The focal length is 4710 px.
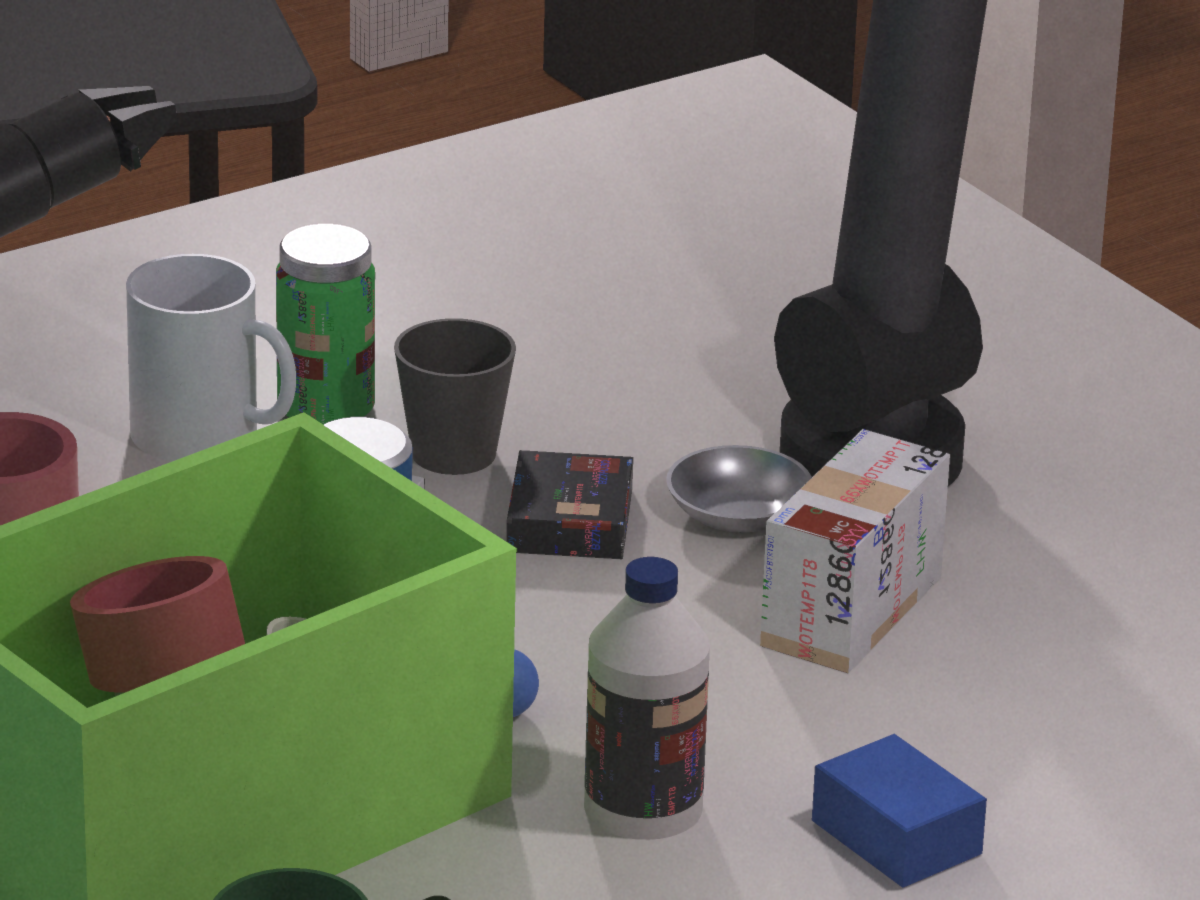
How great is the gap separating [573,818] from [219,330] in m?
0.483

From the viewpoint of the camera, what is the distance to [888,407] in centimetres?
304.6

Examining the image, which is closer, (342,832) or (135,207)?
(342,832)

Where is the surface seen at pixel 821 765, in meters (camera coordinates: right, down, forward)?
(0.128, 0.183, 2.731)

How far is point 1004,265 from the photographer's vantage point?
3.376 meters

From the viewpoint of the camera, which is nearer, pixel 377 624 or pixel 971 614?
pixel 377 624

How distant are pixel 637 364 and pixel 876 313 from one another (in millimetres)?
259

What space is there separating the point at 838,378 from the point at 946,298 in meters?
0.090

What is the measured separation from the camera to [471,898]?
267.7 centimetres

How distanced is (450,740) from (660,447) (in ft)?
1.543

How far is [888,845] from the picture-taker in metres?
2.695

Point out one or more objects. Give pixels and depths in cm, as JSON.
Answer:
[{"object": "cup", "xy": [454, 391], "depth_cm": 305.2}, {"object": "block", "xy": [898, 810], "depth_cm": 269.3}]

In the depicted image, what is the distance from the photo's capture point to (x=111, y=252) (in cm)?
335.7

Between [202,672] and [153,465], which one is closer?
[202,672]

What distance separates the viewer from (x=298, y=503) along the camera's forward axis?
282.6 cm

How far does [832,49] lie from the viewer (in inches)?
190.60

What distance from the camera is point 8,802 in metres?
2.606

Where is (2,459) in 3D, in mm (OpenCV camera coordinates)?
(-388, 6, 3062)
